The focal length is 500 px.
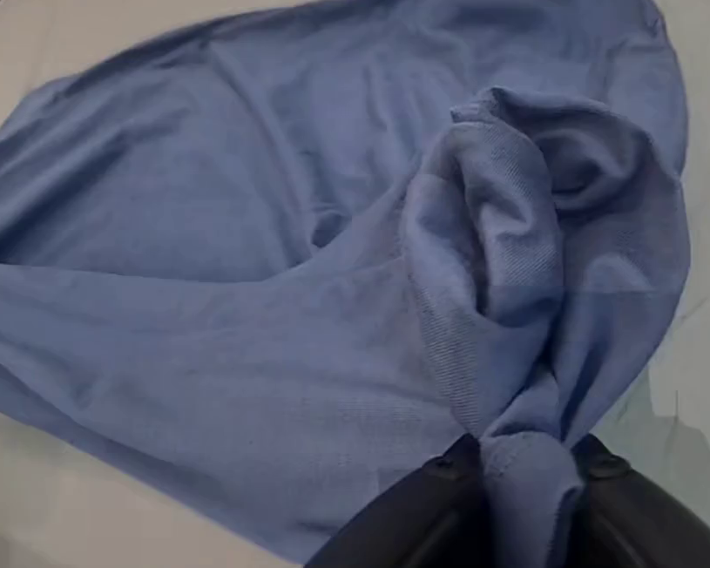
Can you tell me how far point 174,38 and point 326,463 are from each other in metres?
0.390

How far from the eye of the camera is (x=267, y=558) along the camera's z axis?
223 millimetres

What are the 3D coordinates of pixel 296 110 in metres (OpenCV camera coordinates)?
(-0.044, -0.113, 0.321)

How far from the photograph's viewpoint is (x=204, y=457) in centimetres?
24.0

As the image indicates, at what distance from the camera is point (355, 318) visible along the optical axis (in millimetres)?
233

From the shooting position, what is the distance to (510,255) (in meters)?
0.139

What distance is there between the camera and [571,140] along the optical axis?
15.6 cm

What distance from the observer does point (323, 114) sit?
0.312 meters

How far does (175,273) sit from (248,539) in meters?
0.160

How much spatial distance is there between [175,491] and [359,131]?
22.9 cm

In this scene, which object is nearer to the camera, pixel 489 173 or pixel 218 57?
pixel 489 173

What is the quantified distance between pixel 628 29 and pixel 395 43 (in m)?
0.161

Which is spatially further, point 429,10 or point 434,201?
point 429,10

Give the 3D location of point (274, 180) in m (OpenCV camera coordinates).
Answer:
(-0.051, -0.061, 0.305)

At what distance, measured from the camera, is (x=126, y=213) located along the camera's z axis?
350 mm

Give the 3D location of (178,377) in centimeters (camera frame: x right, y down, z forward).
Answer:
(-9.7, 5.0, 26.2)

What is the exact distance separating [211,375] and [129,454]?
7.5 cm

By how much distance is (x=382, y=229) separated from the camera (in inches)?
9.55

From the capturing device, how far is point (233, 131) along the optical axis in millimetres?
338

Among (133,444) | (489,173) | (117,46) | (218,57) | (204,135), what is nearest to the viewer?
(489,173)

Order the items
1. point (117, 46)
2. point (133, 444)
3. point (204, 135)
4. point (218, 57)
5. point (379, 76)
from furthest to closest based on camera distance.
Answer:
point (117, 46) > point (218, 57) > point (204, 135) > point (379, 76) > point (133, 444)

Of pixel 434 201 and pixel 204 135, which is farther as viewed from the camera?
pixel 204 135

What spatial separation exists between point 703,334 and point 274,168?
0.262 m
